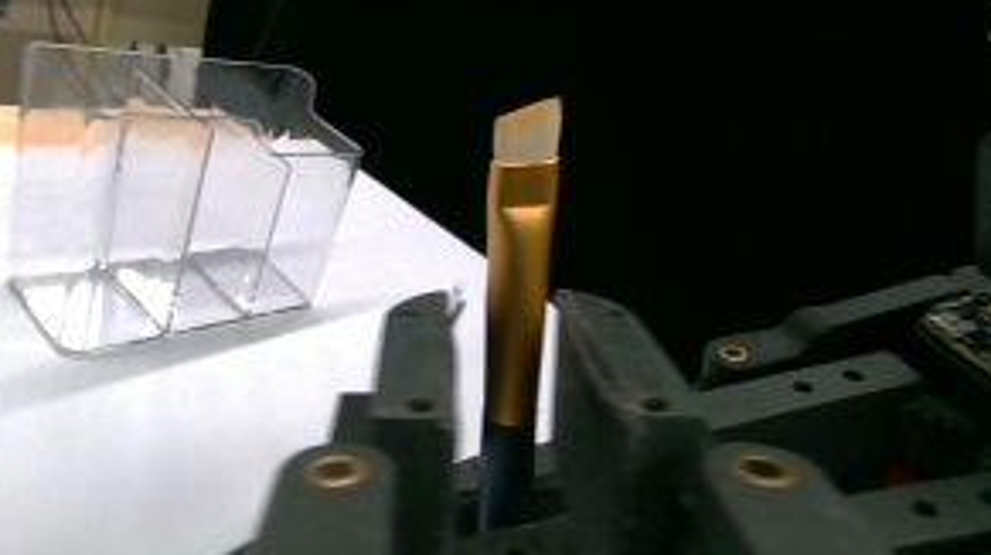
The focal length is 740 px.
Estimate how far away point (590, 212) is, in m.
1.021
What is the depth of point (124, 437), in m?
0.258
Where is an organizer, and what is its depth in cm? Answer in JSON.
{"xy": [182, 165], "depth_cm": 26.5}
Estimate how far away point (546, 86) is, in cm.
102.9
